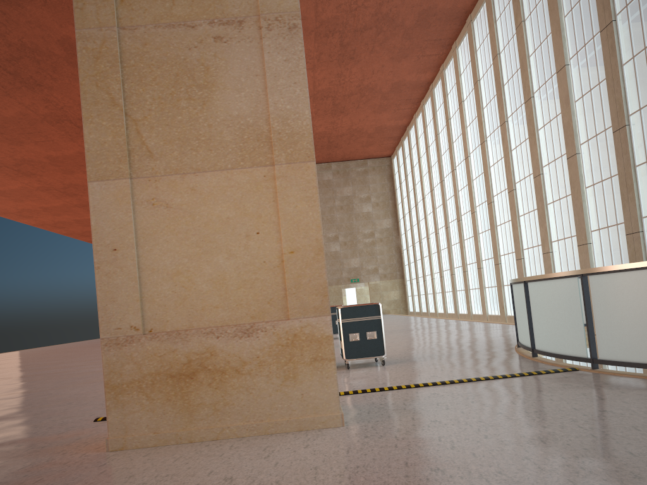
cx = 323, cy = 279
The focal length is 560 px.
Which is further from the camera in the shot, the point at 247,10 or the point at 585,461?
the point at 247,10

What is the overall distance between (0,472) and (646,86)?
755 inches

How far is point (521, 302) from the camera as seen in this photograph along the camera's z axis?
12.8 m

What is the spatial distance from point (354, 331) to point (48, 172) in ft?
168

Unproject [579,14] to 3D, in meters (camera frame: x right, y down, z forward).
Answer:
(9.43, -9.76, 20.64)

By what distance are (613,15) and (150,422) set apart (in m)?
19.3

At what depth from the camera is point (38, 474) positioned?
637 cm

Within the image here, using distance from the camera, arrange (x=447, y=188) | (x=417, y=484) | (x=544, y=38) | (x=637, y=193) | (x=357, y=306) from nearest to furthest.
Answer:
(x=417, y=484) → (x=357, y=306) → (x=637, y=193) → (x=544, y=38) → (x=447, y=188)

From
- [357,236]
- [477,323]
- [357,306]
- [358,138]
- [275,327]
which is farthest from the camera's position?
[357,236]

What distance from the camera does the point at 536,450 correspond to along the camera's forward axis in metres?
5.37

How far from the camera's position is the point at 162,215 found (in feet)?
24.3

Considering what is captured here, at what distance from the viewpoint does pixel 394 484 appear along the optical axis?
4814 mm

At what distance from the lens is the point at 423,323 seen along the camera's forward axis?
32.2m

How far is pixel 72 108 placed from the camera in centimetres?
3982

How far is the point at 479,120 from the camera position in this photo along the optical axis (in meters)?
32.2

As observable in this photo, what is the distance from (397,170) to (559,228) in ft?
123

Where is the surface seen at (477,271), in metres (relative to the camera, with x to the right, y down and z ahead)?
(9.72, -0.46, 35.18)

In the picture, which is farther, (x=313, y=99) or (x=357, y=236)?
(x=357, y=236)

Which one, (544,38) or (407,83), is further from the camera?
(407,83)

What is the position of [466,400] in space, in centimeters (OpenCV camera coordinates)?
(210, 178, 822)

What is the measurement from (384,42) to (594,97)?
57.3ft

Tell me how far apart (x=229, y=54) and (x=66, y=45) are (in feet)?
93.6

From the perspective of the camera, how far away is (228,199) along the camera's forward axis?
7441 millimetres
